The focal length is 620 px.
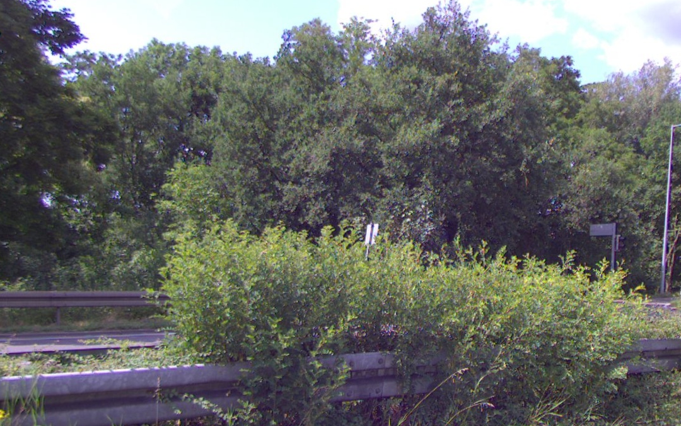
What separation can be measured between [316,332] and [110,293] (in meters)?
11.3

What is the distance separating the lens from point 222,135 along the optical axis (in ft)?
86.4

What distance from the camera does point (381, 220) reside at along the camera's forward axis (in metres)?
20.7

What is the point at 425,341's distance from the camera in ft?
13.8

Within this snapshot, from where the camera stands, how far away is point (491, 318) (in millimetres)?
4469

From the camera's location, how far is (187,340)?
142 inches

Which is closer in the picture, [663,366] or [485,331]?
[485,331]

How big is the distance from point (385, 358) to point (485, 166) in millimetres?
21582

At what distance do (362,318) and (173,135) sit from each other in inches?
1632

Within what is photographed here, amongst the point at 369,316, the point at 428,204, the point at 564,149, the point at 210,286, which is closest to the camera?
the point at 210,286

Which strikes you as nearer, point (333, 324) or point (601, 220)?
point (333, 324)

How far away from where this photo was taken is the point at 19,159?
15.2 meters

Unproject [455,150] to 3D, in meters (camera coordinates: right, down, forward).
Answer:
(4.54, -2.33, 24.55)

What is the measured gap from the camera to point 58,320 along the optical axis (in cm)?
1313

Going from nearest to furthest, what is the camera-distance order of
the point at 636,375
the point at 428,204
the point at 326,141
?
the point at 636,375, the point at 428,204, the point at 326,141

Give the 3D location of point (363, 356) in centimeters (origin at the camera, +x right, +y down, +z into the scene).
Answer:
(15, 90, 402)

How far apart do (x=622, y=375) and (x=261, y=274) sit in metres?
3.43

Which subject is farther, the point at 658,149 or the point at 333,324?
the point at 658,149

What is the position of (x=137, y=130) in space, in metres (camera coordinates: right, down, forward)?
(-15.34, -5.93, 48.98)

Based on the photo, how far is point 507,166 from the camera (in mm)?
21848

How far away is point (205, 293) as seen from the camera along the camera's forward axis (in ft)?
11.6

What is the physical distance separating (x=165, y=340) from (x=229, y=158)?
2260 cm

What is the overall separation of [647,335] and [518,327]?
204 centimetres
